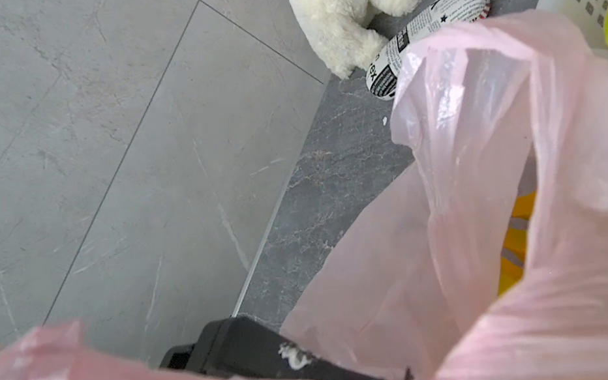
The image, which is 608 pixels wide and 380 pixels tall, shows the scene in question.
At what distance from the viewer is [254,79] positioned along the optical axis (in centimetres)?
65.9

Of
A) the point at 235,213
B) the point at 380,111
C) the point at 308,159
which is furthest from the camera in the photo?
the point at 235,213

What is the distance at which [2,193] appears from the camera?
55.2 centimetres

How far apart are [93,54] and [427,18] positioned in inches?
15.16

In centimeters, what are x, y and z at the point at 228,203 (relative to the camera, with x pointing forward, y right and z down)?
(67.4, -9.8, 1.5)

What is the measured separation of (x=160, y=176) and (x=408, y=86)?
1.590ft

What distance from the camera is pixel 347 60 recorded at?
548 millimetres

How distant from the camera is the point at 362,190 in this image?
49.3cm

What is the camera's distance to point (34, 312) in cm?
58.9

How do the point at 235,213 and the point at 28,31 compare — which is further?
the point at 235,213

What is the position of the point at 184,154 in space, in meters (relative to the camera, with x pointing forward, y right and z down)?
(0.633, -0.149, -0.048)

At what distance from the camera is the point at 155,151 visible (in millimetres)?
615

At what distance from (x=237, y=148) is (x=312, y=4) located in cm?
24.1

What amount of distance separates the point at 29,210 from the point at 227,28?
0.988 ft

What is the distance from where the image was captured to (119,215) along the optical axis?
0.611 metres

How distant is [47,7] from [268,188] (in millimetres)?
331

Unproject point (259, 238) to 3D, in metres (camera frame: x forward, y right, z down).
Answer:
(0.709, -0.058, 0.066)

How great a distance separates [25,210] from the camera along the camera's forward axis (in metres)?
0.566

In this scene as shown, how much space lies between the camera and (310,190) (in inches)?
22.62

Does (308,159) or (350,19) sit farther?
(308,159)

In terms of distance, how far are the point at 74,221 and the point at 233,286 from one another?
8.65 inches

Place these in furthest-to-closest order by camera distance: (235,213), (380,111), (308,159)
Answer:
1. (235,213)
2. (308,159)
3. (380,111)

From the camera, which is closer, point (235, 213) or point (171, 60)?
point (171, 60)
